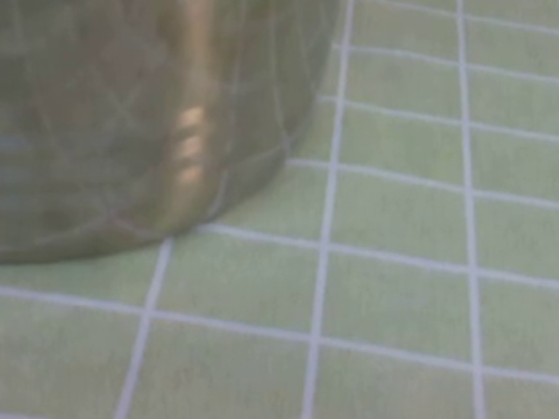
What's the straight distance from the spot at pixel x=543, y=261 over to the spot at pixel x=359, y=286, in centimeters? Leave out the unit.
6.9
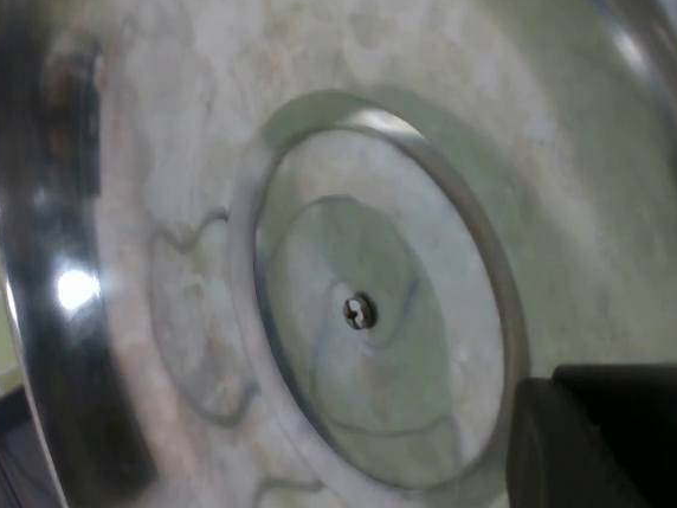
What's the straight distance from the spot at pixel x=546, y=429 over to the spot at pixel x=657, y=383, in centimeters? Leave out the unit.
2.2
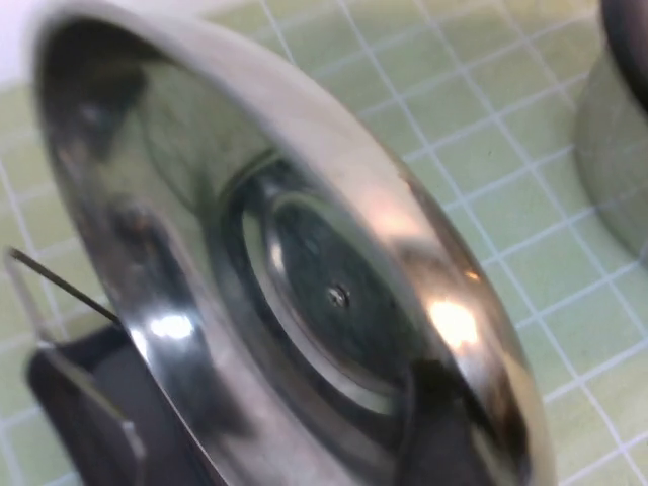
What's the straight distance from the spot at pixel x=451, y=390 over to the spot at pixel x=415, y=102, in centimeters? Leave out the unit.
32.5
